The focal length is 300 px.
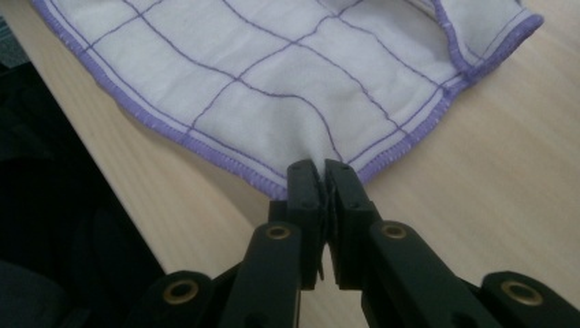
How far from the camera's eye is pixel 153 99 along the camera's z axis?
0.525 feet

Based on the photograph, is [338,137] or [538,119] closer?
[338,137]

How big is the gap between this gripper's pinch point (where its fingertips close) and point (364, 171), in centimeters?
3.9

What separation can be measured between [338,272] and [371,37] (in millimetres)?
152

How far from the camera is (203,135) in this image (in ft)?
0.461

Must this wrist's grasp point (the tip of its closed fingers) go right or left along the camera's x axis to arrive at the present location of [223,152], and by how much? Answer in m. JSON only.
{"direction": "left", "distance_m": 0.039}

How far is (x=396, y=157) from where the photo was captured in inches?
5.95

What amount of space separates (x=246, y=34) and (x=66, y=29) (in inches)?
4.22

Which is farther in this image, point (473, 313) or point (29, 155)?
point (29, 155)

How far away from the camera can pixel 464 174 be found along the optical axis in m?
0.153

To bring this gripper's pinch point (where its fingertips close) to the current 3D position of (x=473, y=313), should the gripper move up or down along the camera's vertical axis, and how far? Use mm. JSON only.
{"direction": "down", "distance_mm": 17}

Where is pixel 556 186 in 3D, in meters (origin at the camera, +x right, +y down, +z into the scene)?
(0.137, 0.012, 0.152)

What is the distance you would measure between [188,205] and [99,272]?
0.459 feet

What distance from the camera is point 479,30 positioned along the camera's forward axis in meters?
0.169

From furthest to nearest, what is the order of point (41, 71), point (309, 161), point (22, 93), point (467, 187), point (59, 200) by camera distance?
1. point (22, 93)
2. point (59, 200)
3. point (41, 71)
4. point (467, 187)
5. point (309, 161)

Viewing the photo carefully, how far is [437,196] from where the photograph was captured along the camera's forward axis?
14.8cm

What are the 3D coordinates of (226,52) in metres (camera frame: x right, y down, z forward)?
(-0.037, -0.065, 0.172)

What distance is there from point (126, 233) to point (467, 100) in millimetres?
263

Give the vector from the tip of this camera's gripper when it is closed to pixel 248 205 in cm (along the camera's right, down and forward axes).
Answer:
(-2.9, 1.4, 3.1)

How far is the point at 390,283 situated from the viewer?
57mm

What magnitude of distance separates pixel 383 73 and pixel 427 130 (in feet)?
0.135

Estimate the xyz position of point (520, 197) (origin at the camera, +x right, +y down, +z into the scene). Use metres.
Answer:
(0.117, 0.017, 0.149)

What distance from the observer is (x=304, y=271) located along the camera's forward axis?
0.075m

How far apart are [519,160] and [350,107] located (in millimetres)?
94

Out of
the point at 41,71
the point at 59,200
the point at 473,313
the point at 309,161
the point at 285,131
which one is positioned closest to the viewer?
the point at 473,313

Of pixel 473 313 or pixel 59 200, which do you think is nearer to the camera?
pixel 473 313

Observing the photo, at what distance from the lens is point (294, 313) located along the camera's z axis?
48 mm
